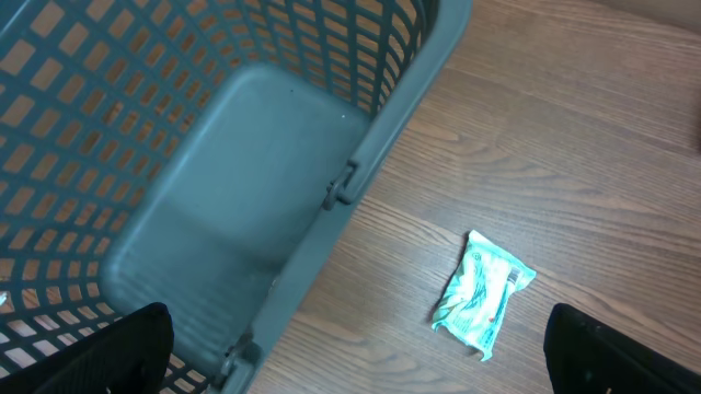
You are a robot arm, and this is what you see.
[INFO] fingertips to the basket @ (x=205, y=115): 0.442 metres
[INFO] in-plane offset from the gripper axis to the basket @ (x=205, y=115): left 0.194 metres, then down 0.035 metres
